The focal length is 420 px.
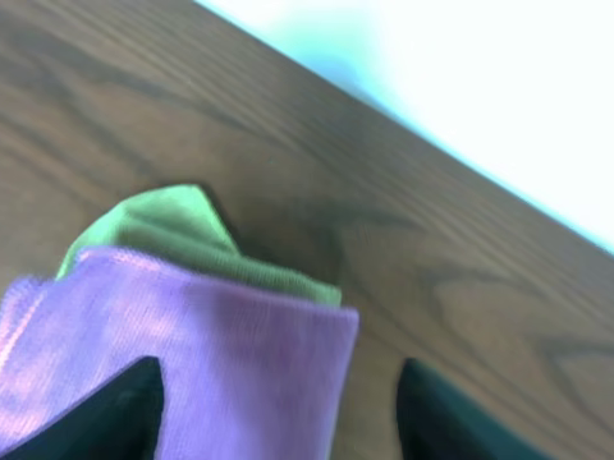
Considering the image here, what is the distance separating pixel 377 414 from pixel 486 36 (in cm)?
24.7

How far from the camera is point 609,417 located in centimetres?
32.5

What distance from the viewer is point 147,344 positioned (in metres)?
0.179

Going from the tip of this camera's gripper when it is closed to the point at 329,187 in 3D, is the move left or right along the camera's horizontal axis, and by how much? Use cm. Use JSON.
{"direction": "right", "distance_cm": 2.3}

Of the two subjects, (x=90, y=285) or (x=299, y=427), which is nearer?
(x=90, y=285)

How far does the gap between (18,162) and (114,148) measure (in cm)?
5.2

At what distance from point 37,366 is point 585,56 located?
33.1 centimetres

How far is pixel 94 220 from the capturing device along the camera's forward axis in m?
0.228

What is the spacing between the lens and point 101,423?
6.2cm

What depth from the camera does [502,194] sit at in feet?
1.109

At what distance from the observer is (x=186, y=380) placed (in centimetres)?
18.3

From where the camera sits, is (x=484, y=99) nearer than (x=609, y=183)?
Yes

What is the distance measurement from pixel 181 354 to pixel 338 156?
17.2cm

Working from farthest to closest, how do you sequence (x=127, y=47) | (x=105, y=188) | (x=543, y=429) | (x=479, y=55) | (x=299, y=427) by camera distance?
(x=543, y=429) → (x=479, y=55) → (x=127, y=47) → (x=105, y=188) → (x=299, y=427)

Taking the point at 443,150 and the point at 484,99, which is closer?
the point at 484,99

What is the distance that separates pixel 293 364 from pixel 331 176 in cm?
13.7

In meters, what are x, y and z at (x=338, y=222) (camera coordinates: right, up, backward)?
(0.020, 0.005, -0.282)

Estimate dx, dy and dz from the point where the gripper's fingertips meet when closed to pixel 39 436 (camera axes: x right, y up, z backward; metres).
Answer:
(-0.030, 0.004, 0.038)

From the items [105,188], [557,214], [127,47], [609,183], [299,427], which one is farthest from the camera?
[557,214]

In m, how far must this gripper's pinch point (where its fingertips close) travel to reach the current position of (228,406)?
0.106

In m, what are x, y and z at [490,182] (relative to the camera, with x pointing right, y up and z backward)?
(0.143, 0.038, -0.337)

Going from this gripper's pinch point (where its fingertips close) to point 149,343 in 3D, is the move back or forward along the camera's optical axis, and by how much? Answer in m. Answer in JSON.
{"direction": "forward", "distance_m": 0.084}

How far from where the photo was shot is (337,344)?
204 mm

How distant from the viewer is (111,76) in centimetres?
25.0

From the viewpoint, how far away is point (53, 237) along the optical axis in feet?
0.715

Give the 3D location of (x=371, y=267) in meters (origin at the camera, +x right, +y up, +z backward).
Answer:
(0.043, -0.025, -0.283)

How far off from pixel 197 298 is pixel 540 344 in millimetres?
263
